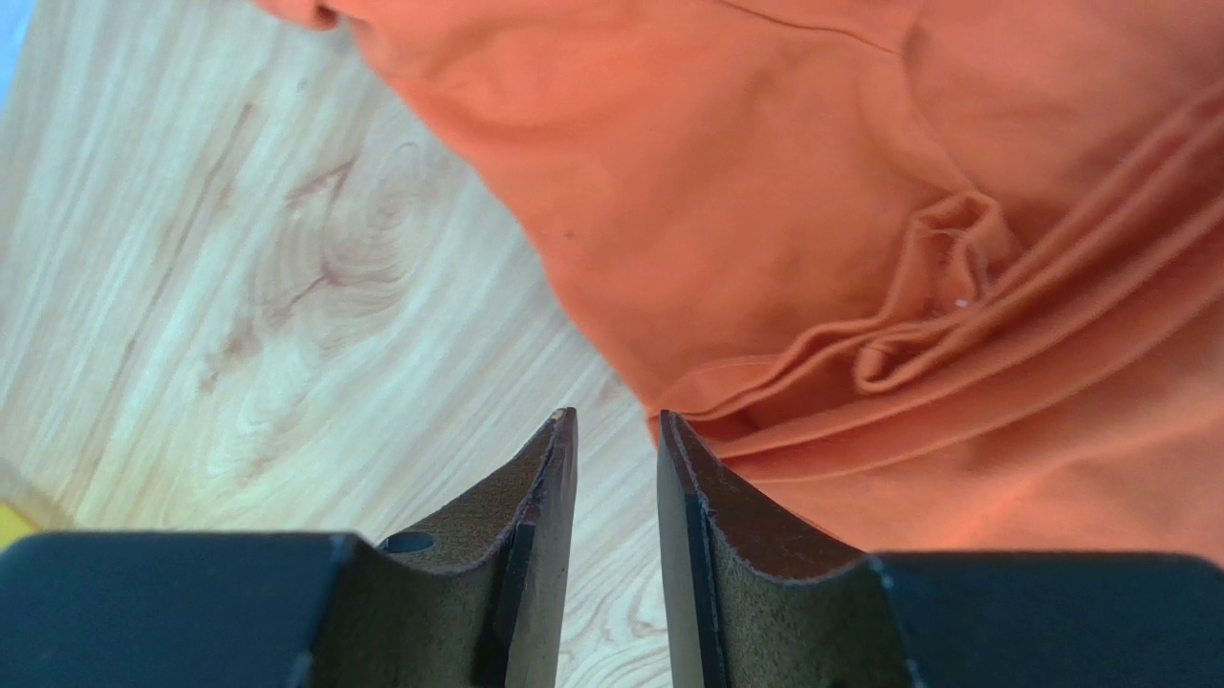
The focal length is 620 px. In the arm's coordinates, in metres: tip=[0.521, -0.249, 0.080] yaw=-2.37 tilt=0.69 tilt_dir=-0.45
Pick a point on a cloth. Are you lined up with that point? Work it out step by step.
Cloth: at (864, 202)
Spot straight below the gripper: (665, 370)
Offset right in the image ≈ 0.057 m
Offset up in the image ≈ 0.054 m
Image right, in the arm's axes = (cos(yaw), sin(yaw)) = (cos(-2.37), sin(-2.37)) = (-0.717, -0.697)
Image up, in the arm's axes = (-sin(yaw), cos(yaw)) = (0.697, -0.717)
Move = offset right * image right + offset up * image up = 0.057 * (-0.717, -0.697) + 0.054 * (0.697, -0.717) = (-0.003, -0.078) m
Goal = tip + move = (0.521, -0.249) + (-0.003, -0.078) = (0.518, -0.327) m
Length of the move = sqrt((-0.003)^2 + (-0.078)^2) = 0.078 m
Lined up (within 0.02 m)? 0.078 >= 0.02, so no
